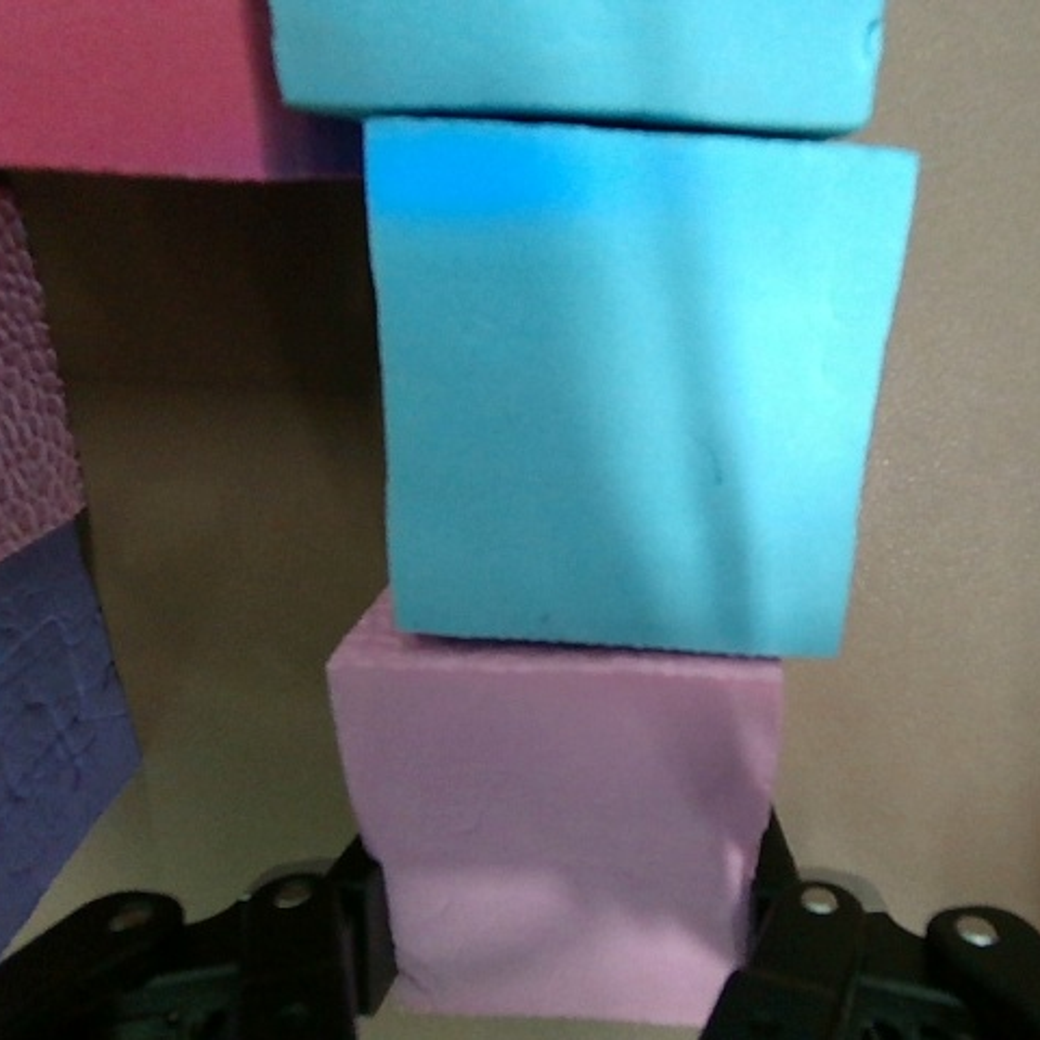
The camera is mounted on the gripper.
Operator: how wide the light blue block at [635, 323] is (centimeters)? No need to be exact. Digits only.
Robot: 6
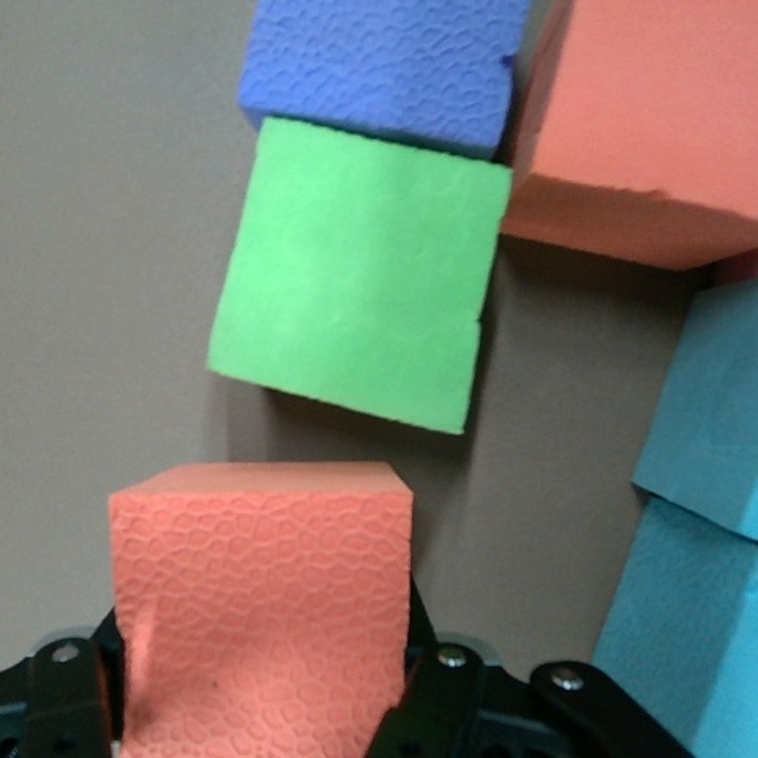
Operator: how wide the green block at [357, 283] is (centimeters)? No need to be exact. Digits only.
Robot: 6
